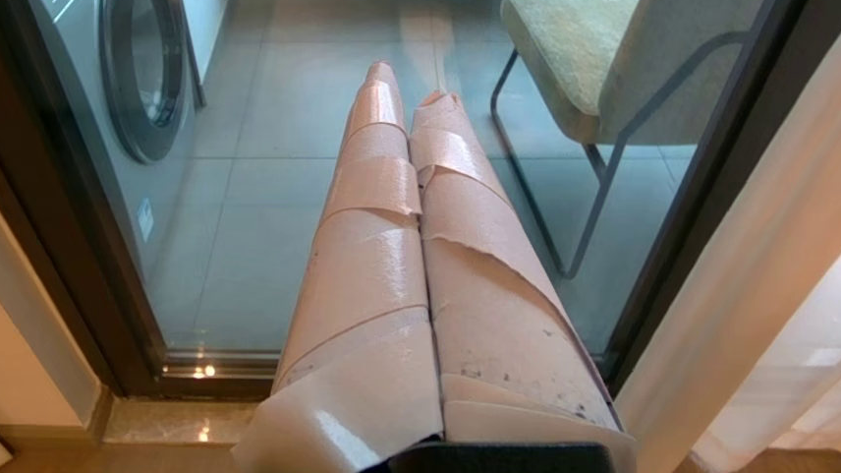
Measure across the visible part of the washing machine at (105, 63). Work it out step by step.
Physical span ≈ 17.3 cm
Edges: (61, 80), (187, 32)
Apparent span = √((187 - 61)² + (80 - 32)²) = 135 px
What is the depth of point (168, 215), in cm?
105.0
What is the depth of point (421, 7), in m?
0.757
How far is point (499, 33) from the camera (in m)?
0.772
